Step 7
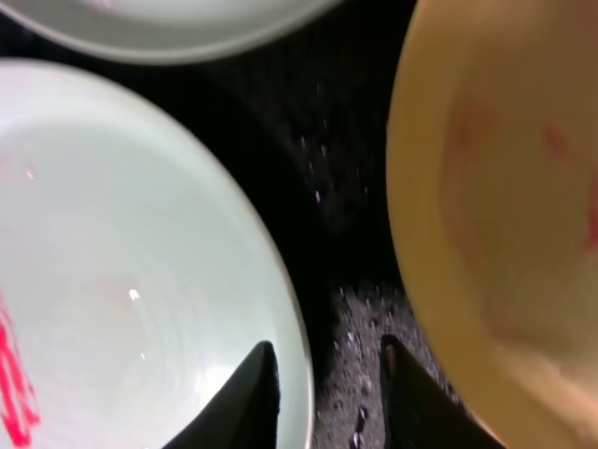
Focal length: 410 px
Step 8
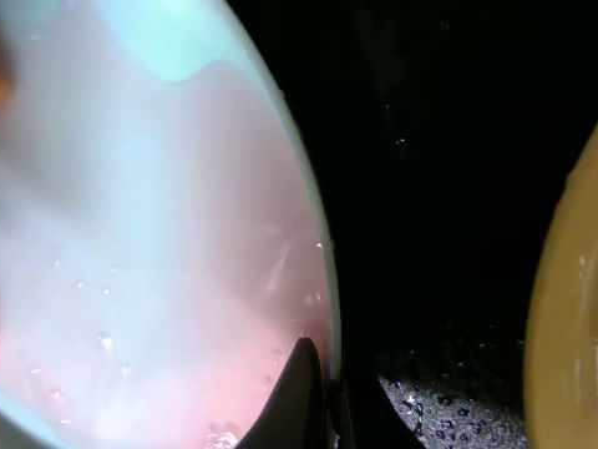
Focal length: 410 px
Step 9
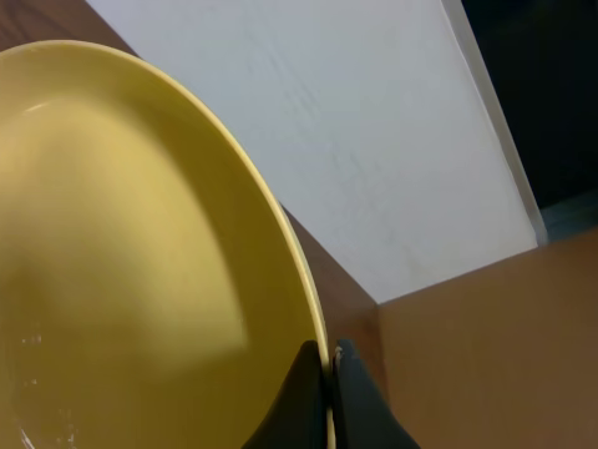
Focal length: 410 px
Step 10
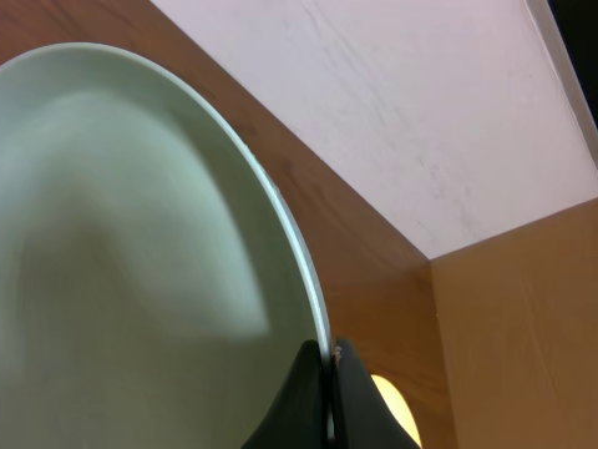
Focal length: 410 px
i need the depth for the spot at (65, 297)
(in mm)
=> 148
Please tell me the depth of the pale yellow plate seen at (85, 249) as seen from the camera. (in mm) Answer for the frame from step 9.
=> 136
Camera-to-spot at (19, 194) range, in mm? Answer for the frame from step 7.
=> 135
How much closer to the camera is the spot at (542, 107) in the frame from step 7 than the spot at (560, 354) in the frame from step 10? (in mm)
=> 533
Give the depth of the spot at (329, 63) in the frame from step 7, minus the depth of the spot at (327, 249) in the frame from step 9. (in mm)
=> -672
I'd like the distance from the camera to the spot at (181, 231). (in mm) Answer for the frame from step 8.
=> 109
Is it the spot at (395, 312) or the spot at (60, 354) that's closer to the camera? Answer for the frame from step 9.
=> spot at (60, 354)
